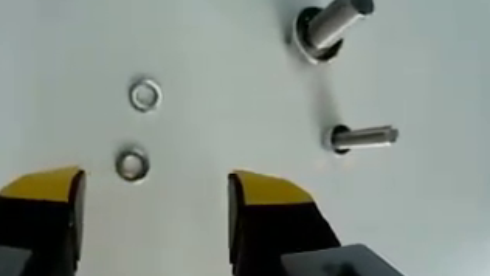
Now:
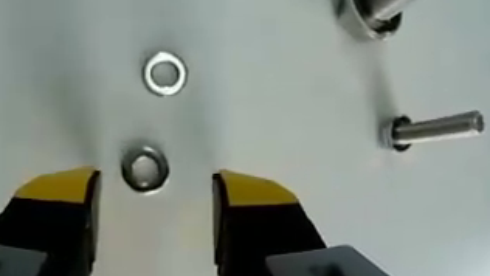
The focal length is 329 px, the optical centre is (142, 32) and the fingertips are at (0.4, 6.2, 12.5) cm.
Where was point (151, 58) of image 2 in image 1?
[135, 82]
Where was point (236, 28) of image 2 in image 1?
[201, 58]
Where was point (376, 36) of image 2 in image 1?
[318, 62]
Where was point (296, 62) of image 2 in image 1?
[249, 85]
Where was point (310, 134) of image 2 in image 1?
[261, 140]
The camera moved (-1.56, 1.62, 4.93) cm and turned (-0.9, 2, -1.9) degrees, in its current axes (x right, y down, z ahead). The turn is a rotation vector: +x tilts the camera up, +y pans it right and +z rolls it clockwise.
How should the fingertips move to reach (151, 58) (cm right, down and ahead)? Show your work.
In image 1: (135, 82)
Lens distortion: small
With the camera's turn undone = (135, 82) rotated by (0.9, -2, 1.9) degrees = (122, 76)
Parallax in x = 122 - 151 = -29 px
Pixels from centre = 122 - 142 = -20 px
Depth = (focal length * move right - pixels from centre * move ahead) / parallax = (329 * (-1.56) - (-20) * 4.93) / (-29) = (-513.24 - (-98.6)) / (-29) = -414.64 / (-29) = 14.3 cm
Right of the camera = (x - centre x) * depth / focal length = (151 - 142) * 14.3 / 329 = 0.4 cm
Down from the camera = (y - centre y) * depth / focal length = (58 - 32) * 14.3 / 329 = 1.1 cm
Offset = (right, down, depth) - fingertips = (0.4, 1.1, 14.3) - (0.4, 6.2, 12.5) = (0.0, -5.1, 1.8) cm
Between the fingers? no
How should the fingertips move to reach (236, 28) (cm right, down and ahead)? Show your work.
In image 1: (201, 58)
Lens distortion: small
With the camera's turn undone = (201, 58) rotated by (0.9, -2, 1.9) degrees = (188, 54)
Parallax in x = 188 - 236 = -48 px
Pixels from centre = 188 - 142 = 46 px
Depth = (focal length * move right - pixels from centre * move ahead) / parallax = (329 * (-1.56) - 46 * 4.93) / (-48) = (-513.24 - 226.78) / (-48) = -740.02 / (-48) = 15.4 cm
Right of the camera = (x - centre x) * depth / focal length = (236 - 142) * 15.4 / 329 = 4.4 cm
Down from the camera = (y - centre y) * depth / focal length = (28 - 32) * 15.4 / 329 = -0.2 cm
Offset = (right, down, depth) - fingertips = (4.4, -0.2, 15.4) - (0.4, 6.2, 12.5) = (4.0, -6.4, 2.9) cm
Between the fingers? no
